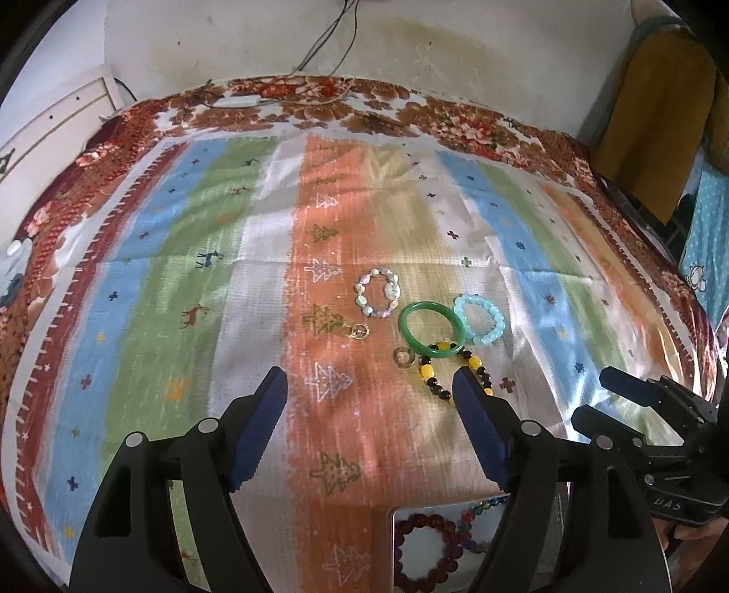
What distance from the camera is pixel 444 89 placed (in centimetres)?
79.1

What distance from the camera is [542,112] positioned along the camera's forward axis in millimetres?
834

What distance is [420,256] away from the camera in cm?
36.2

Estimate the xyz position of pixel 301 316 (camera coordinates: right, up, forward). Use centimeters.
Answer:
(-7.0, -1.6, 28.0)

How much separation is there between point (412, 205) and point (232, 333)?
13.27 inches

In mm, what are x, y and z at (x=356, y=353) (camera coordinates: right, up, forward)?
(-13, -50, 267)

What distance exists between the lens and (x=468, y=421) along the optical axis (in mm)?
95

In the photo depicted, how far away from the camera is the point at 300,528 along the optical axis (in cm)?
15.7

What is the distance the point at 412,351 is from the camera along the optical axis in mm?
278

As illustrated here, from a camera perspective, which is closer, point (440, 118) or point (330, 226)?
point (330, 226)

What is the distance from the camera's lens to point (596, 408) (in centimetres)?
26.0

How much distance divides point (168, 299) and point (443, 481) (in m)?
0.335

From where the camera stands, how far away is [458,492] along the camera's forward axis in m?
0.195

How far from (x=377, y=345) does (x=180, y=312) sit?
0.704 ft

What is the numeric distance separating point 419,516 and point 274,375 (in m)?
0.178

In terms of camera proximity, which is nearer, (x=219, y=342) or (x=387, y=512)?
(x=387, y=512)

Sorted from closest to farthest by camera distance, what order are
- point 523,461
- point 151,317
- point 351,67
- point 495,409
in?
point 523,461 → point 495,409 → point 151,317 → point 351,67

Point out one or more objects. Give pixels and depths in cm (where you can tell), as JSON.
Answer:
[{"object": "pearl bracelet", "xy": [362, 292]}, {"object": "red bead bracelet", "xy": [423, 555]}, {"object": "brown garment", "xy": [655, 117]}, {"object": "gold pendant", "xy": [358, 332], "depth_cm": 28.2}, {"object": "small ring", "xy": [402, 356]}, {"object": "metal tin", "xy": [394, 547]}]
